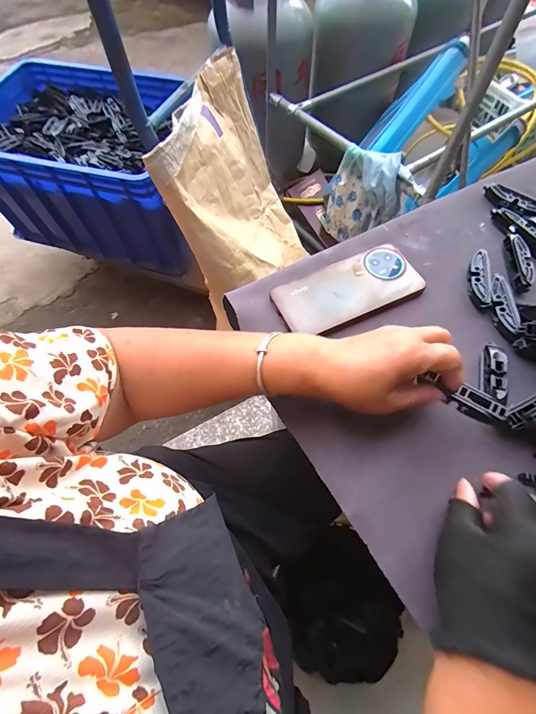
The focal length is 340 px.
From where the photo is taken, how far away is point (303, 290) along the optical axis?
1.287 feet

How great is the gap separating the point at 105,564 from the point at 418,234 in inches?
18.07

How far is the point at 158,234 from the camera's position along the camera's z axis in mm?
886

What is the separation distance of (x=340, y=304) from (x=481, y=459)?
19.9 cm

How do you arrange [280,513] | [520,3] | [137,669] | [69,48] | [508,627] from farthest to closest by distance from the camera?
[69,48] > [520,3] > [280,513] > [508,627] > [137,669]

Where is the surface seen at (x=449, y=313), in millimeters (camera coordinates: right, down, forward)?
(203, -48, 386)

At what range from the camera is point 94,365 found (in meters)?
0.268

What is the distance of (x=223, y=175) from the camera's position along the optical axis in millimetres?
685

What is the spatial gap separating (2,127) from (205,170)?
0.741m

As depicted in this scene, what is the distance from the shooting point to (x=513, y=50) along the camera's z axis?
1190 mm

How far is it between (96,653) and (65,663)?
1.6cm

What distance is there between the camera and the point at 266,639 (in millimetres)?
297

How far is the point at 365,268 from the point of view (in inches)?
15.80

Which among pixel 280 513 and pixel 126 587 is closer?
pixel 126 587

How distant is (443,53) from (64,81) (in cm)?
105.6

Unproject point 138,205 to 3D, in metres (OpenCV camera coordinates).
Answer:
(-0.307, -0.359, 0.813)

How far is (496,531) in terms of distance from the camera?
227 mm

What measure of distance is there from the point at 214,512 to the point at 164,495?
48 millimetres

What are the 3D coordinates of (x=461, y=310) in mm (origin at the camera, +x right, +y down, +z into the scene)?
(218, -52, 386)

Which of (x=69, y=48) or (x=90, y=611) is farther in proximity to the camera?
(x=69, y=48)

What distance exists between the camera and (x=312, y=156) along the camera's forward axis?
1334 mm

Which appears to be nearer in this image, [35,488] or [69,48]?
[35,488]

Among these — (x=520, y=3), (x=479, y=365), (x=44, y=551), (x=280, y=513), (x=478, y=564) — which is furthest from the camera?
(x=520, y=3)
